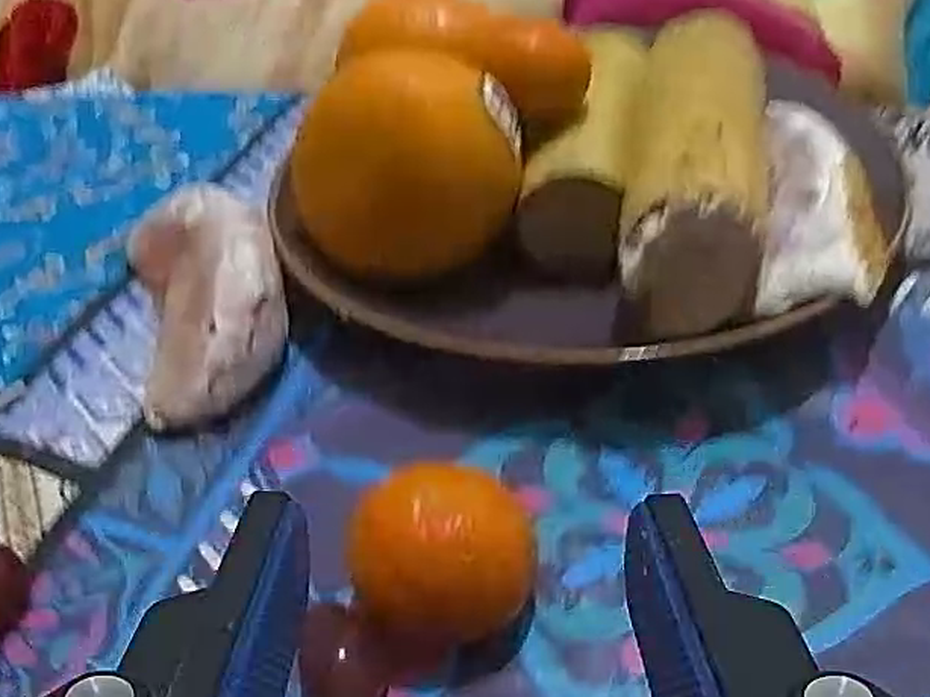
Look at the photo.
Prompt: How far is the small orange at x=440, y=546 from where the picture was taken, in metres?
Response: Approx. 0.164 m

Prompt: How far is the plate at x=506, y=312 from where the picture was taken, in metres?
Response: Approx. 0.245 m

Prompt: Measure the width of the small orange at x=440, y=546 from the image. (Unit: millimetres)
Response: Approx. 35 mm

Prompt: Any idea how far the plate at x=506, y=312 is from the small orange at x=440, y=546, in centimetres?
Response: Approx. 9.3 cm

